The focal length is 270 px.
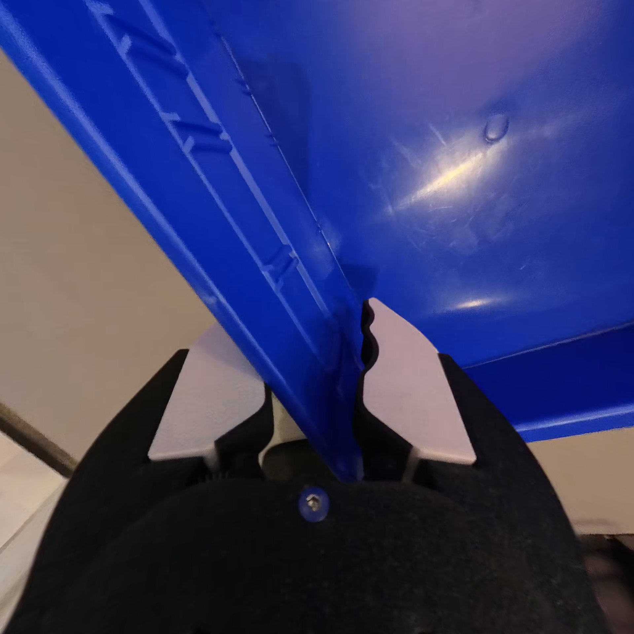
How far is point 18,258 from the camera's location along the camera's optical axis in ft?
0.64

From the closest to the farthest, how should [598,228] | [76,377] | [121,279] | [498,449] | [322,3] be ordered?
[498,449], [322,3], [598,228], [121,279], [76,377]

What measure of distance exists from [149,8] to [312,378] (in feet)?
0.41

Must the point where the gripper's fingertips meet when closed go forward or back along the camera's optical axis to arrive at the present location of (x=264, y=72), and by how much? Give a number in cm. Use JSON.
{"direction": "back", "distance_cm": 2.4}

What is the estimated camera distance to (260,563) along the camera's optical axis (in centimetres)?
4.2

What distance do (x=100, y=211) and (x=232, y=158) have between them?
130 millimetres

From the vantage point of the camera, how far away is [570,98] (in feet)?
0.37

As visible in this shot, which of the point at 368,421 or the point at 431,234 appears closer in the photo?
the point at 368,421

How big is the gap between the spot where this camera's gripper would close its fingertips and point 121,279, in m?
0.15

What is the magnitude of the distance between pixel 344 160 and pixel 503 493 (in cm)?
14.2

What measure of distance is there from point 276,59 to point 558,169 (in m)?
0.14

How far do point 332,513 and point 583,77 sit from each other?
181 millimetres

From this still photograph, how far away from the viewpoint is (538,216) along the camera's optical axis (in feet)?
0.44

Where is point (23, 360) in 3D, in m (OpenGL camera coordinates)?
(-0.278, -0.041, -0.252)

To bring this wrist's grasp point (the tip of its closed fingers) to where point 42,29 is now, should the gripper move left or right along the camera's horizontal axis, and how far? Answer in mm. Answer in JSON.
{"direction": "left", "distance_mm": 51}

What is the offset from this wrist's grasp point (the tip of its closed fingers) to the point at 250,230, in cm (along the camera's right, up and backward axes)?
(-2.1, 2.1, 5.5)

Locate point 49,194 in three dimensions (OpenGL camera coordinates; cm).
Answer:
(-16.7, 7.7, -16.6)

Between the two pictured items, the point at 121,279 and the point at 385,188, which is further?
the point at 121,279

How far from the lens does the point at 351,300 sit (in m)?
0.16

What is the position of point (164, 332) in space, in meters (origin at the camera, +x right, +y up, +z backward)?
(-0.120, -0.012, -0.209)

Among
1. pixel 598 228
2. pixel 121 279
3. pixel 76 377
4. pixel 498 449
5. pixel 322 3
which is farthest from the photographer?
pixel 76 377

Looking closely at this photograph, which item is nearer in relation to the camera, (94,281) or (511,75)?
(511,75)

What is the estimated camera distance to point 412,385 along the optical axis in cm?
8.0

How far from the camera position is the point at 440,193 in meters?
0.14

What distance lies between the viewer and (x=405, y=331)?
103 millimetres

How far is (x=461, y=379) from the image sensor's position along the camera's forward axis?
83mm

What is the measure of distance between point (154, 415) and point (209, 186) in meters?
0.07
